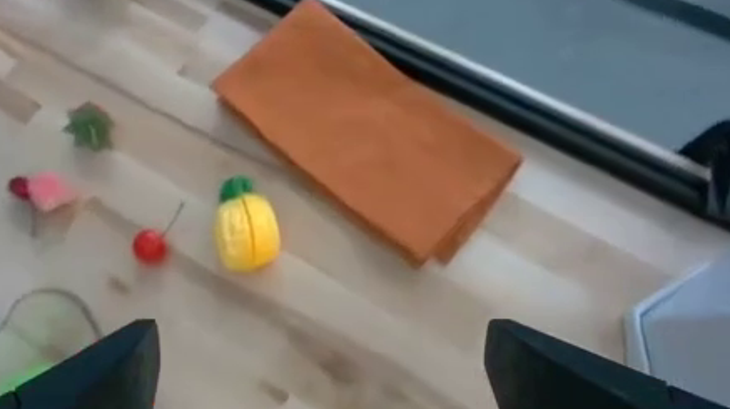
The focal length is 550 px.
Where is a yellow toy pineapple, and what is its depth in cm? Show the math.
Pixel: (246, 221)
Opposite edges: (215, 231), (275, 216)
Apparent size = √((275 − 215)² + (231 − 216)²) = 62 px
True size ≈ 4.4 cm
Distance = focal length × true size / apparent size = 550 × 4.4 / 62 = 39.0 cm
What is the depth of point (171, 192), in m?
0.445
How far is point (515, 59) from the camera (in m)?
1.471
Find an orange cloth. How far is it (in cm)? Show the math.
Pixel: (395, 152)
Opposite edges: (260, 41), (480, 220)
Apparent size = √((480 − 260)² + (220 − 41)²) = 284 px
True size ≈ 23.1 cm
Distance = focal length × true size / apparent size = 550 × 23.1 / 284 = 44.7 cm
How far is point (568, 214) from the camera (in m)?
0.416
